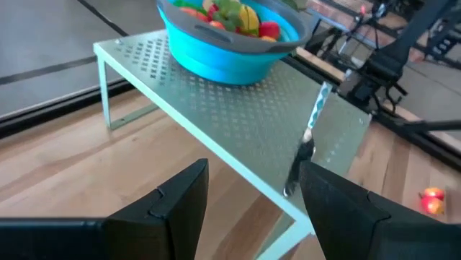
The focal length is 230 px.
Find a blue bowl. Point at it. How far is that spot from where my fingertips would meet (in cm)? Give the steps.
Where the fingertips would meet: pixel (253, 172), depth ≈ 11.0 cm
Blue bowl: pixel (205, 50), depth ≈ 23.6 cm
Forward = object depth - fingertip depth = 23.6 - 11.0 = 12.6 cm
Right of the fingertips ≈ -3.7 cm
Down from the fingertips ≈ -10.1 cm
Straight-line distance = √(forward² + right² + down²) = √(12.6² + (-3.7)² + (-10.1)²) = 16.6 cm
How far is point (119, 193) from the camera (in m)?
0.318
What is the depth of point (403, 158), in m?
0.564
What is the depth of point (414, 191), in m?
0.490
